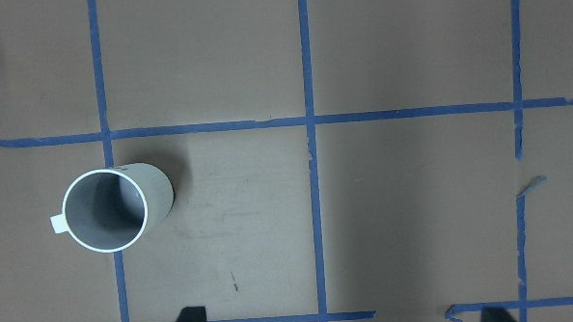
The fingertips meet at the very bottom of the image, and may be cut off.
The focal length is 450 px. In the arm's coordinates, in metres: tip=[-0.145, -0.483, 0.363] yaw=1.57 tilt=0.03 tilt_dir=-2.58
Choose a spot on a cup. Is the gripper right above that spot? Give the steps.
Cup: pixel (108, 208)
Spot straight below the gripper: (321, 181)
Error right in the picture ≈ -0.246 m
Error up in the picture ≈ -0.026 m
Picture right, in the arm's axes = (cos(yaw), sin(yaw)) = (cos(1.57), sin(1.57)) = (0.001, 1.000)
Picture up, in the arm's axes = (-sin(yaw), cos(yaw)) = (-1.000, 0.001)
Move = error right · picture right + error up · picture up = -0.246 · (0.001, 1.000) + (-0.026) · (-1.000, 0.001) = (0.026, -0.246) m
Target = tip + move = (-0.145, -0.483) + (0.026, -0.246) = (-0.119, -0.729) m
Length of the move = √(0.026² + (-0.246)²) = 0.247 m
Lined up (within 0.02 m)? 0.247 ≥ 0.02, so no
